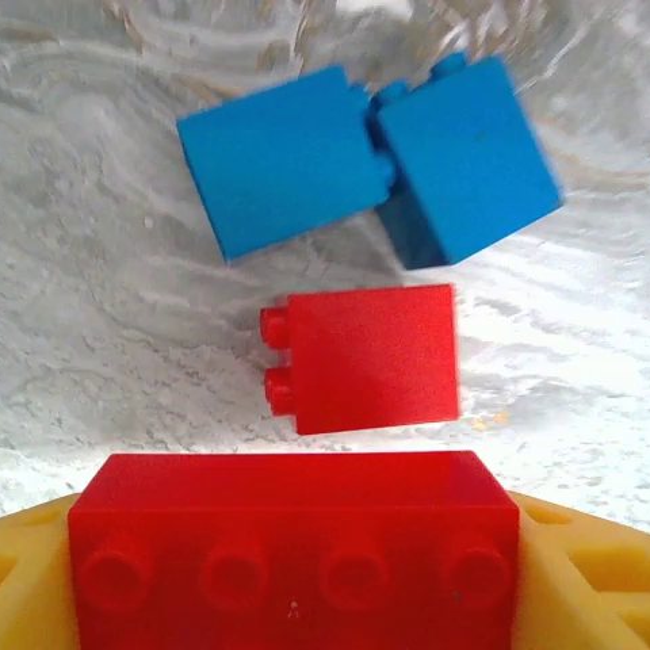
Q: How distant is the red lego near column 280, row 551 from the block near column 283, row 163? Give it in millimetres. Roughly is fine.
A: 78 millimeters
Q: will need to grip the block near column 283, row 163, how wide is it
Give it in millimetres. Roughly is fine.
A: 39 millimeters
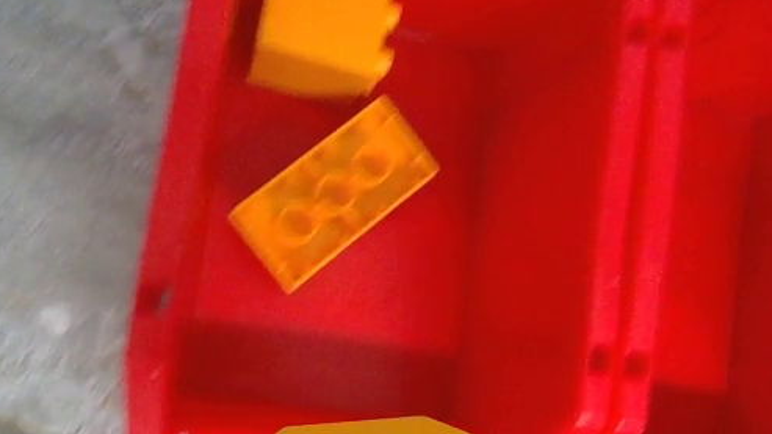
Q: How distant is the yellow brick near column 328, row 21 from the orange-yellow brick near column 359, row 174? Give it in millimetres. Roughly is fine.
A: 48 millimeters
Q: will need to grip the orange-yellow brick near column 359, row 174, how wide is it
Give it in millimetres. Roughly is fine.
A: 31 millimeters
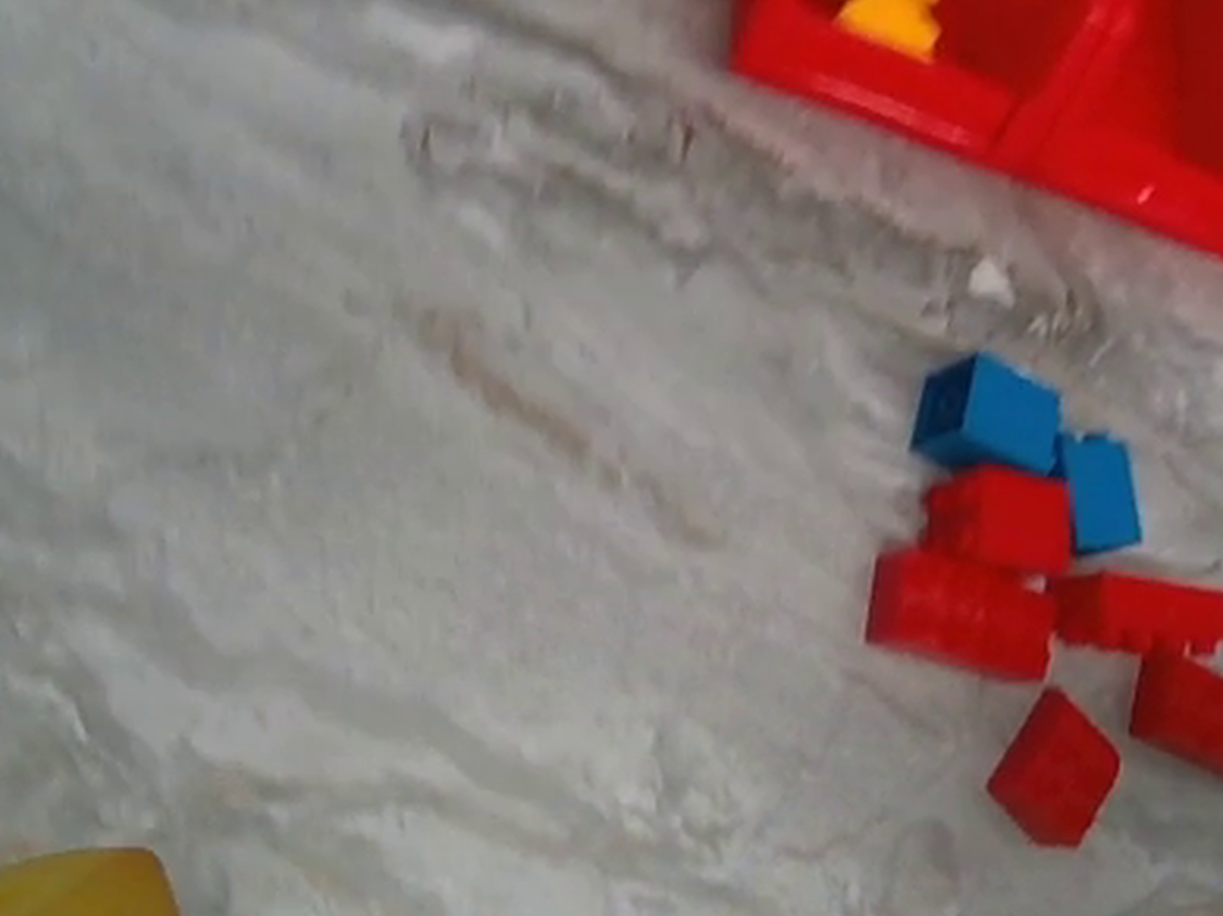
Q: will need to grip the blue brick near column 983, row 412, how wide is it
Give it in millimetres. Roughly is fine.
A: 49 millimeters
